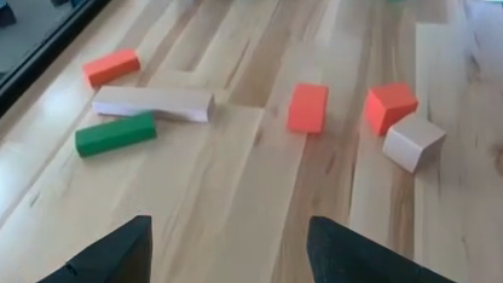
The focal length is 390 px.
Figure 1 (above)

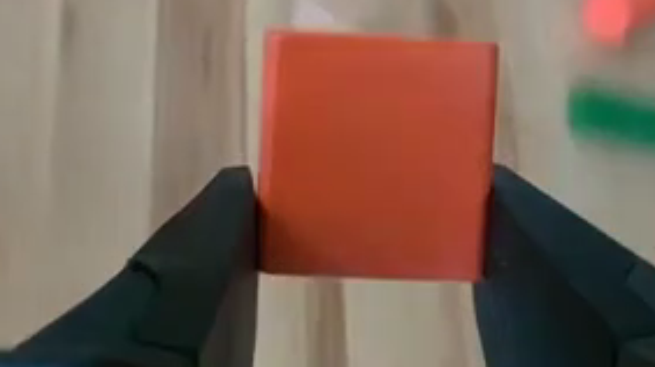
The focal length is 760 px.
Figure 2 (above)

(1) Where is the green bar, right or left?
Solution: Right
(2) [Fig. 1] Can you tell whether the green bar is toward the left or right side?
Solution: Left
